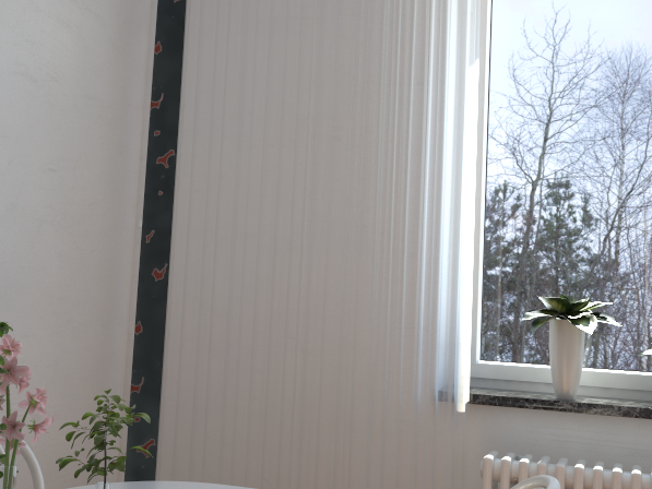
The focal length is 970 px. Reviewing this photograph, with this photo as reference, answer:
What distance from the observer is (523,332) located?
3224mm

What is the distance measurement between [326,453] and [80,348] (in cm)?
85

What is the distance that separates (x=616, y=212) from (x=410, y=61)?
2.72 ft

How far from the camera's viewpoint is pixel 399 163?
304cm

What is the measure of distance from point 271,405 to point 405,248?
2.18 ft

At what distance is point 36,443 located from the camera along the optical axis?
2901mm

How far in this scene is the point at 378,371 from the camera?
3017 mm

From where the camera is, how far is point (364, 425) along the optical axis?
3043 mm

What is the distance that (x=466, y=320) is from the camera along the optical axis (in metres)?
2.94

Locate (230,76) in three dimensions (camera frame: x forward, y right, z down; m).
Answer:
(3.25, -0.32, -0.57)

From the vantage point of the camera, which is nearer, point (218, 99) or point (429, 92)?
point (429, 92)

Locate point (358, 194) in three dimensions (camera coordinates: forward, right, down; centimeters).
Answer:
(311, 10, -16)

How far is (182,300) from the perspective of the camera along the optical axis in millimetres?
3240

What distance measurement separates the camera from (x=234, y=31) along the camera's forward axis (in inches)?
128

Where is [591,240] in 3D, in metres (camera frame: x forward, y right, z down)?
(3.18, 0.86, -0.01)

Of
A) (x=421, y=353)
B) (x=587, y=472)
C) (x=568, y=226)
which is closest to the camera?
(x=587, y=472)

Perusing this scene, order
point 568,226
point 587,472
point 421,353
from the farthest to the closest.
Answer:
point 568,226 > point 421,353 > point 587,472

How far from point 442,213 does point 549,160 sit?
49cm

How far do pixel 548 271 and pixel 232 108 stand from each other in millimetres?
1183

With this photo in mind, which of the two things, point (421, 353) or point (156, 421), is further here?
point (156, 421)

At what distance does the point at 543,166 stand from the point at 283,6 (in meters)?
1.02

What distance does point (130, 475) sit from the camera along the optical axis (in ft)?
11.0

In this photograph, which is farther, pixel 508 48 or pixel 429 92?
pixel 508 48
